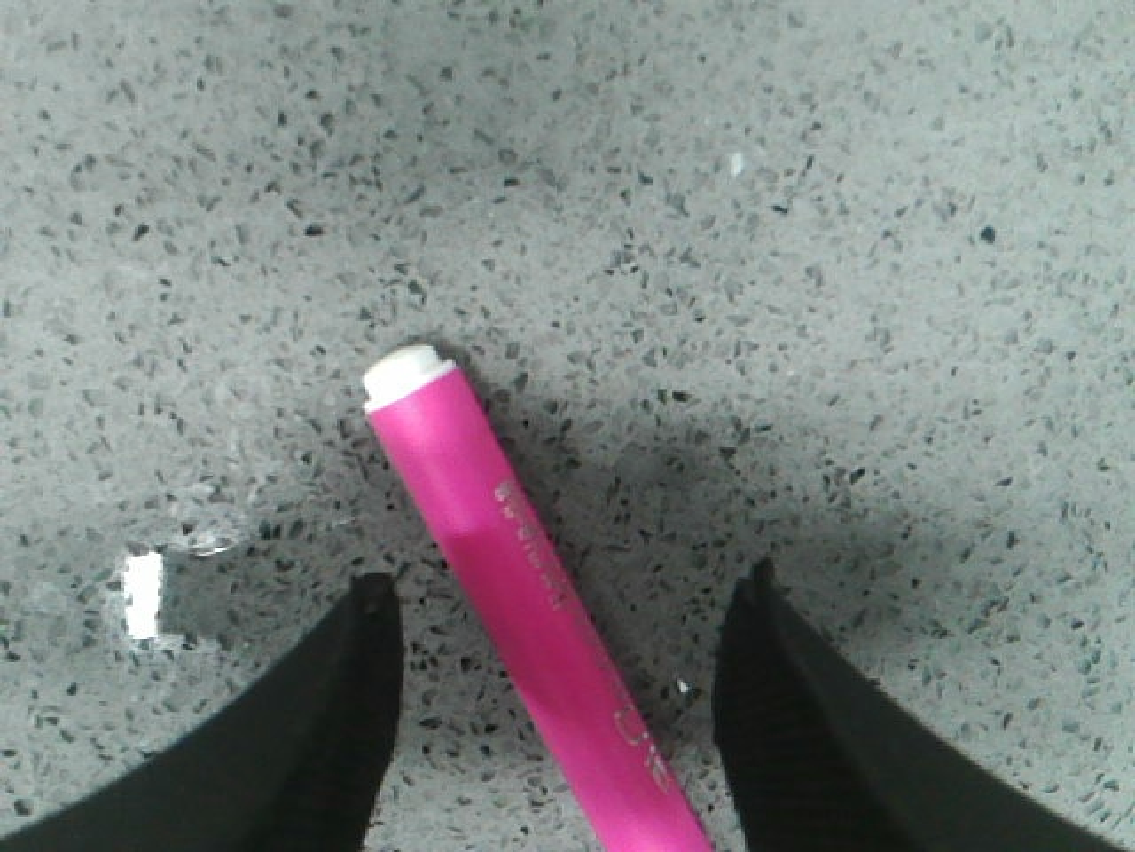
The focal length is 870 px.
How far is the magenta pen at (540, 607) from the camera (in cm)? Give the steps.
Real size ≈ 1.4 cm
Endpoints: (490, 633), (574, 590)
Size in the image = √((574 − 490)² + (633 − 590)²) = 94 px
Depth = focal length × real size ÷ size in the image = 870 × 1.4 ÷ 94 = 13.0 cm
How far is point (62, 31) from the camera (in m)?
0.131
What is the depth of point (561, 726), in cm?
13.3
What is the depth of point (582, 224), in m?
0.142
